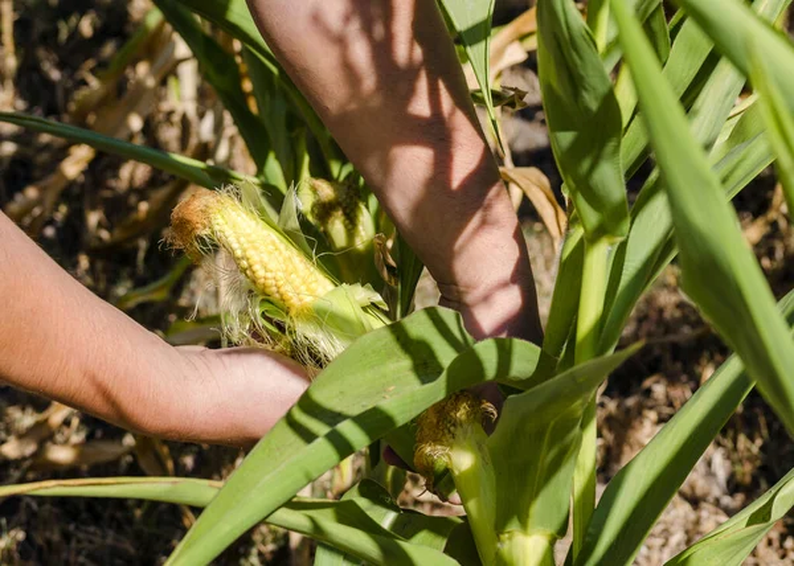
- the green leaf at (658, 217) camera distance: 1.002 metres
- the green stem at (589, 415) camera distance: 1.037 metres
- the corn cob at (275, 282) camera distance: 1.098 metres
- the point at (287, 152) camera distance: 1.401 metres
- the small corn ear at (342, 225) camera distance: 1.288 metres
